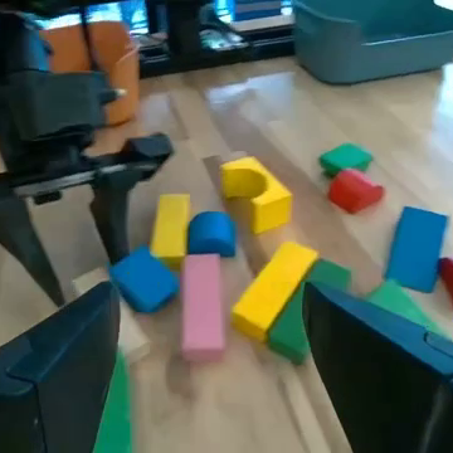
Is less or more of the red block seen at (355, 193) found on the photo's right half than on its left half? -> more
Coming at the pink bar from the side opposite the red block seen at (355, 193): is that the right or left in the camera image? -> left
Rotating the picture 90 degrees counterclockwise, which would sit farther left, the red block seen at (355, 193) or the pink bar? -> the red block
Which way should the gripper move sideways to back away from the small green block seen at (288, 344), left or right, from the camera's view? -> left
If I exchange the positions of the small green block seen at (288, 344) and the pink bar, which way does the small green block seen at (288, 344) travel in this photo, right or left? -> left
